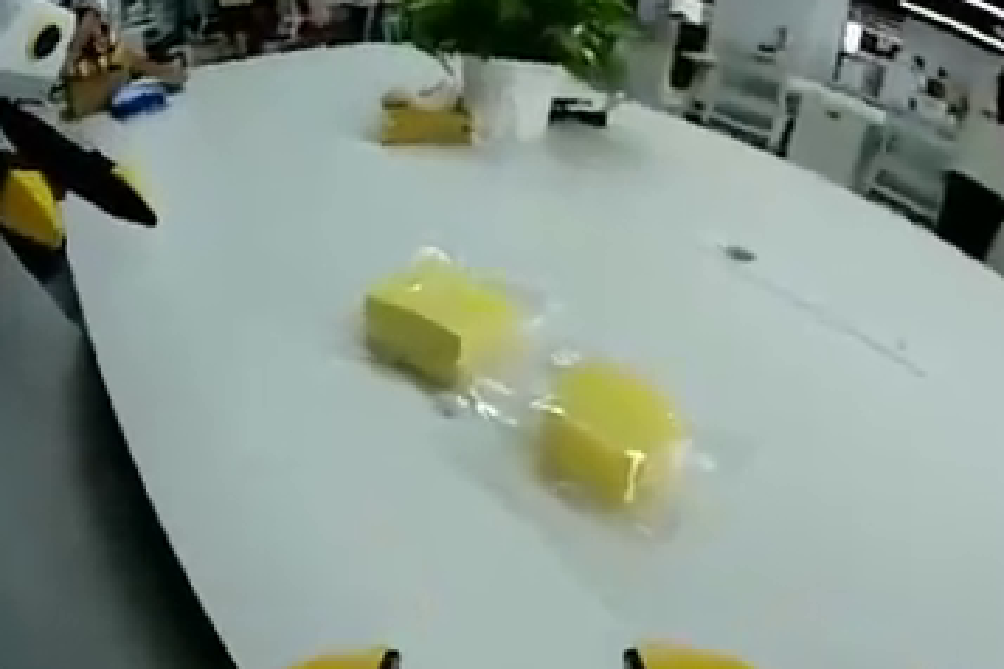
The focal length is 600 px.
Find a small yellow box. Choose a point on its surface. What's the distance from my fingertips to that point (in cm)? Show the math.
Where the fingertips would meet: pixel (560, 634), depth ≈ 12.8 cm
Small yellow box: pixel (608, 437), depth ≈ 30.9 cm
Forward = object depth - fingertip depth = 30.9 - 12.8 = 18.1 cm
Right of the fingertips ≈ 4.0 cm
Down from the fingertips ≈ -3.1 cm
Total distance = √(forward² + right² + down²) = √(18.1² + 4.0² + (-3.1)²) = 18.8 cm
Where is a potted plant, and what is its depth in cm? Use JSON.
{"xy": [527, 15], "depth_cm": 69.5}
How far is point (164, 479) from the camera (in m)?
0.293
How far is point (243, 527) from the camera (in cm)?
27.8
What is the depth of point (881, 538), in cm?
31.2
